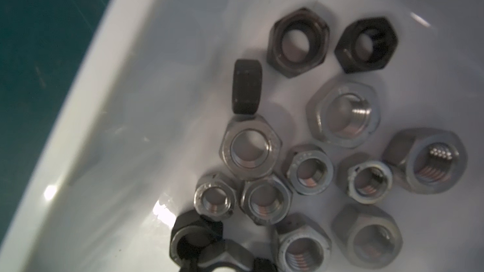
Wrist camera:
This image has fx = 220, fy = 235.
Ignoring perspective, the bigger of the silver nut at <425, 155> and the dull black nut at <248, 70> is the silver nut.
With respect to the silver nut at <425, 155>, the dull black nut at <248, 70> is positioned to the left in the frame.
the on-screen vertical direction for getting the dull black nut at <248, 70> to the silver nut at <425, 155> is down
